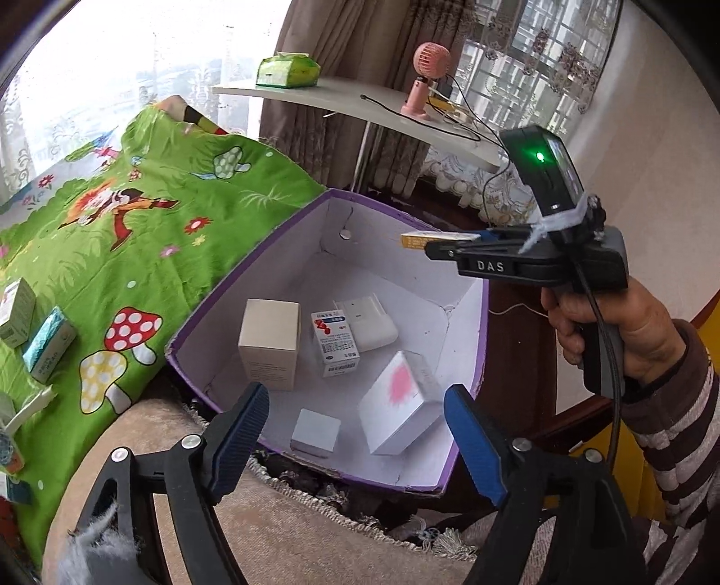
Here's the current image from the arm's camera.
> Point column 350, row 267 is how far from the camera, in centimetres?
43.2 centimetres
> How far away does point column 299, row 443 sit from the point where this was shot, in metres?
0.229 metres
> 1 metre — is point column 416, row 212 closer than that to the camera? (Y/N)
N
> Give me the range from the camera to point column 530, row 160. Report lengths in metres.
0.121 metres
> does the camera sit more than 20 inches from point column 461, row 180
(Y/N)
Y
